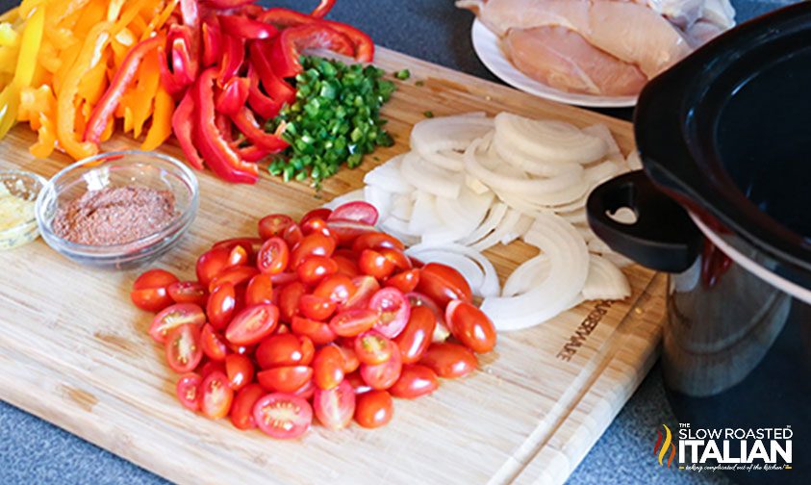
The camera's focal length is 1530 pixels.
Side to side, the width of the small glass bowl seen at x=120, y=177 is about 13 centimetres.
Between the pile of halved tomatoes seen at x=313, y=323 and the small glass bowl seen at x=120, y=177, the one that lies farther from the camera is the small glass bowl.
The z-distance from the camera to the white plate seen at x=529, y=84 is 129 centimetres.
